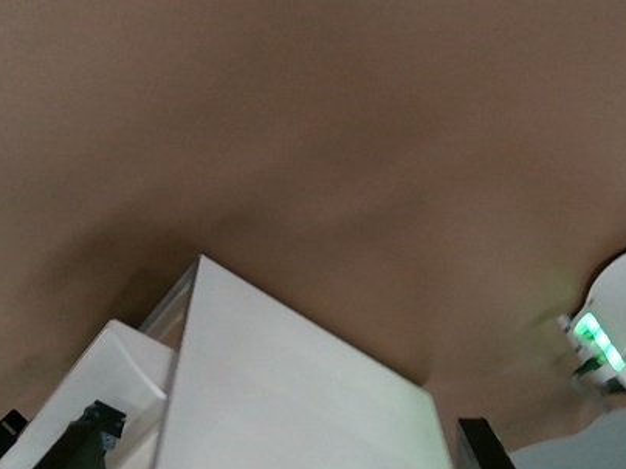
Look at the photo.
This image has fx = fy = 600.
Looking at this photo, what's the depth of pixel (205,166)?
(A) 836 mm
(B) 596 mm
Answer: B
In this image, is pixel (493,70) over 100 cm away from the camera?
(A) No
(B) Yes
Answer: A
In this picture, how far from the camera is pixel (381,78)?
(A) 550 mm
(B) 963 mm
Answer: A
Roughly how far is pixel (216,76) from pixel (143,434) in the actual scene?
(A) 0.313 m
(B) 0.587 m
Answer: A
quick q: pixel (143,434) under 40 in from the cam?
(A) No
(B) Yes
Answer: B
